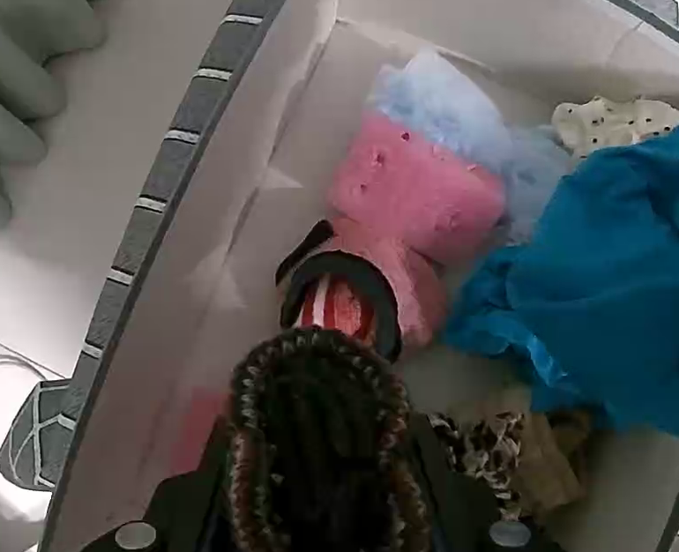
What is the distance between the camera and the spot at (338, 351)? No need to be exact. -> 105 millimeters
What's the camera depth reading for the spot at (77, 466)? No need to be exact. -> 145 millimeters
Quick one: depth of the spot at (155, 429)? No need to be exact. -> 228 millimeters
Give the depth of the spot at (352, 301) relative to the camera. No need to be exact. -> 212 millimeters
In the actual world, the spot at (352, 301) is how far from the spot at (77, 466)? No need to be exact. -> 119 millimeters
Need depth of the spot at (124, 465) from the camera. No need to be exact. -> 196 millimeters
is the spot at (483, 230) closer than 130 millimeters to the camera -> no
